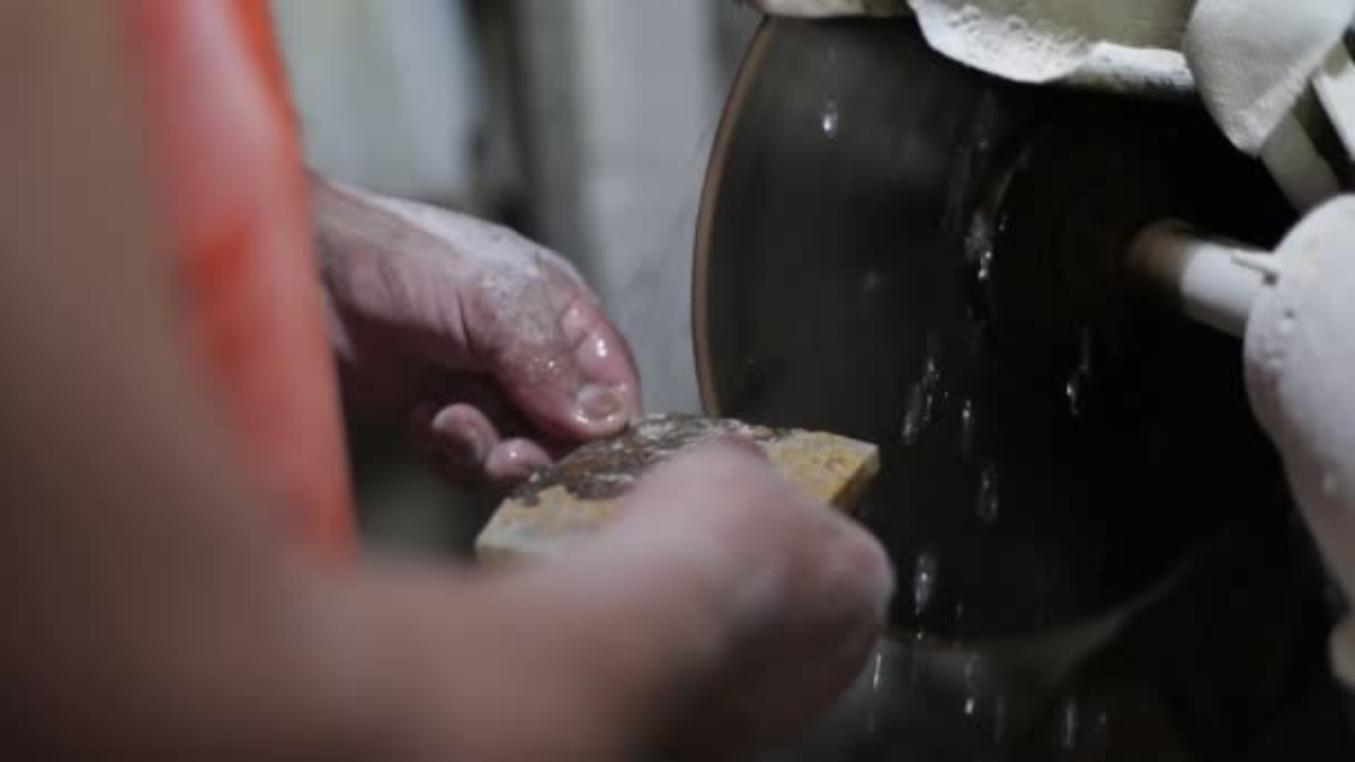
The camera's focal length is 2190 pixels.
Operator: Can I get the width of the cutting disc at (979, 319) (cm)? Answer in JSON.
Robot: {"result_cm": 28.4}
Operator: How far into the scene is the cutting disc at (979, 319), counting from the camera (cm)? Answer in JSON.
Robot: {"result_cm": 91.3}
